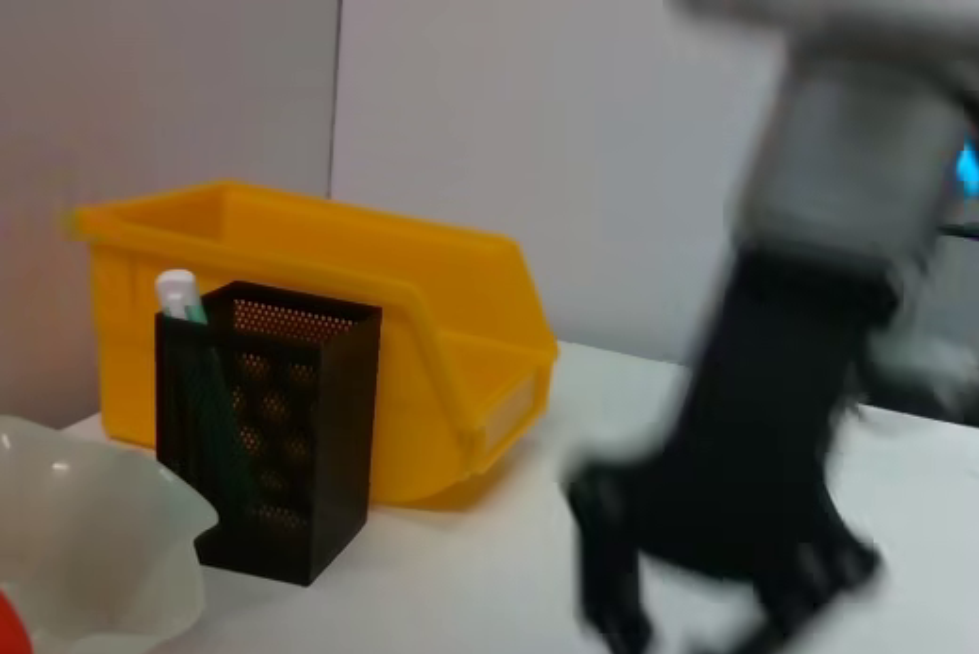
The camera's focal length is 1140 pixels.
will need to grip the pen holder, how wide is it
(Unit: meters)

0.095 m

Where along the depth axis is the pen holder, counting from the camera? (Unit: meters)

0.472 m

